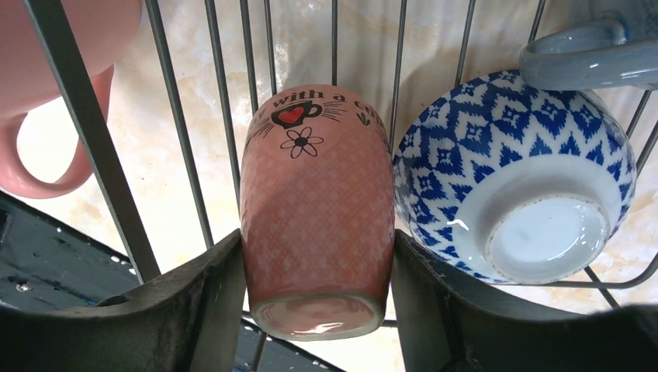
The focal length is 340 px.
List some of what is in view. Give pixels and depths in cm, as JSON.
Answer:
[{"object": "blue-white bowl", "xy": [512, 170], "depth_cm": 13.4}, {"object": "patterned pink mug", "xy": [318, 194], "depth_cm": 11.2}]

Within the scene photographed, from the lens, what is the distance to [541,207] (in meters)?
0.131

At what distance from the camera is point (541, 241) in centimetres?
13.9

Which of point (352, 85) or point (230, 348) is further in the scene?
point (352, 85)

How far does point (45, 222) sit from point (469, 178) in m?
0.298

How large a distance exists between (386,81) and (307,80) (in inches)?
1.73

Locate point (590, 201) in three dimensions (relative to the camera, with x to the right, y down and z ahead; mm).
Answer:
(101, 5, 128)

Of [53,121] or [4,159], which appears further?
[53,121]

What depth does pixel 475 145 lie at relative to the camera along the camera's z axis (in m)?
0.139

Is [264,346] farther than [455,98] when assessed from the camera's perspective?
Yes

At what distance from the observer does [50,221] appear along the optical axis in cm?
25.3

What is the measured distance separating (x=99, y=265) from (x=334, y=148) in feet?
0.839

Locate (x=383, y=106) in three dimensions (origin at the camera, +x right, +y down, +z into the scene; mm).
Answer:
(31, -47, 193)

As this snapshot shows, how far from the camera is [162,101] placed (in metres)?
0.199

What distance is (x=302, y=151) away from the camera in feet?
0.388

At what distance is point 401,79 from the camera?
0.606 ft

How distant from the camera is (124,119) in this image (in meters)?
0.206

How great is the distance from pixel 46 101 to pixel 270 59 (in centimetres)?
10.1
